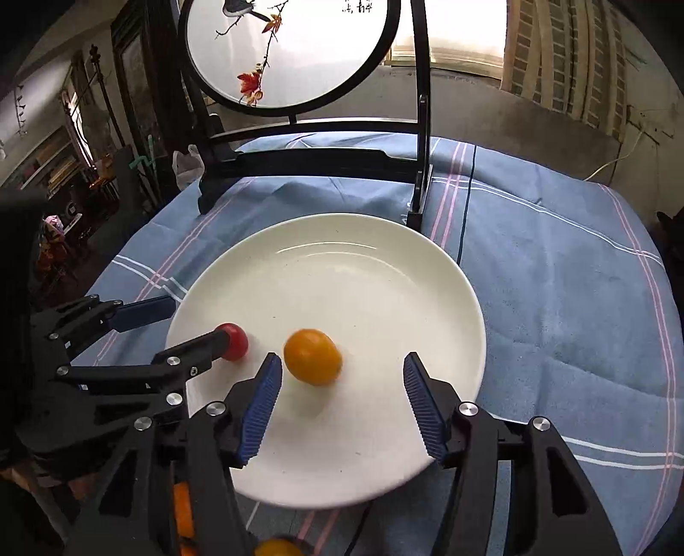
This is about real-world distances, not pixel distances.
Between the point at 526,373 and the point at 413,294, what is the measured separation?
0.118 meters

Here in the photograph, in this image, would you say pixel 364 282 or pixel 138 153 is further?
pixel 138 153

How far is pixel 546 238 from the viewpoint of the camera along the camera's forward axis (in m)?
0.252

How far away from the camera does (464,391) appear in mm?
141

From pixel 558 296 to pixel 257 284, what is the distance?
0.308 meters

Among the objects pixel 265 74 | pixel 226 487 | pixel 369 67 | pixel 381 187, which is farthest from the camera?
pixel 381 187

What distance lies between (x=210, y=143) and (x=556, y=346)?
1.750 feet

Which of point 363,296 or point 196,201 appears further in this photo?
point 196,201

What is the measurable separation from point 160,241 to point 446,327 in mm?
413

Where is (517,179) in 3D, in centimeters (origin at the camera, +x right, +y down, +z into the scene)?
(28.5, -18.3, 33.5)

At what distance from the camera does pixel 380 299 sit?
8.74 inches

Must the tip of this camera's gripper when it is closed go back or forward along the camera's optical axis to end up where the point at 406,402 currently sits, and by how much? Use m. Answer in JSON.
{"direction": "forward", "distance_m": 0.035}

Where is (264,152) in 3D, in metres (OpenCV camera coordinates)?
(-0.120, -0.211, 0.348)

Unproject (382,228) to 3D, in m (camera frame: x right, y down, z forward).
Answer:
(0.037, -0.060, 0.246)

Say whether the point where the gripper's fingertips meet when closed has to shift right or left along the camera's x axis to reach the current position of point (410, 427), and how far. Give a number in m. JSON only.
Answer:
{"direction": "right", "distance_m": 0.042}

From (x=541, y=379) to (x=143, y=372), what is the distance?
0.261 metres

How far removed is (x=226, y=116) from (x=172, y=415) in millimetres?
1481

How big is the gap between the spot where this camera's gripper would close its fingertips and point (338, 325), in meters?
0.085

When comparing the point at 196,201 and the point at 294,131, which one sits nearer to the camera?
the point at 294,131

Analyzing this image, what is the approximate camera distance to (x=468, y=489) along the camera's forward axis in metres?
0.043

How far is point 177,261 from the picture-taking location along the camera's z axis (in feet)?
1.002

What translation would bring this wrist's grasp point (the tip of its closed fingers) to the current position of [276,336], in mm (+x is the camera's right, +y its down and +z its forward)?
(-57, 2, 85)

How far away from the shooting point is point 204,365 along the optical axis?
124 mm

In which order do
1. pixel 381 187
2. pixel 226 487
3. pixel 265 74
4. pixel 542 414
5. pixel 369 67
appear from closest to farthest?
pixel 226 487 → pixel 542 414 → pixel 369 67 → pixel 265 74 → pixel 381 187

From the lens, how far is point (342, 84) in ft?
0.773

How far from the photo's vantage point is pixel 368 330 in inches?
8.11

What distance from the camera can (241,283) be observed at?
25.0 centimetres
